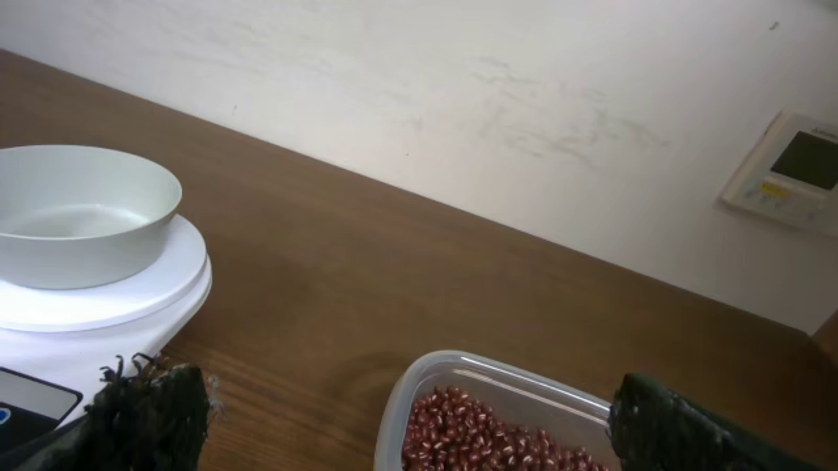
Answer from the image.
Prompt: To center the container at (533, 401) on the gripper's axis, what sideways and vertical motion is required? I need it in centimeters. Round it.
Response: Right by 7 centimetres, down by 13 centimetres

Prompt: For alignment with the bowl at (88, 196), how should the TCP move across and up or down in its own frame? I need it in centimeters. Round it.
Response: Left by 25 centimetres, down by 3 centimetres

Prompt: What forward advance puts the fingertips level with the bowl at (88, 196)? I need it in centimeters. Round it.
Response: 22 centimetres

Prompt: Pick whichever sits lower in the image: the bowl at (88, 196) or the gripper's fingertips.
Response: The gripper's fingertips

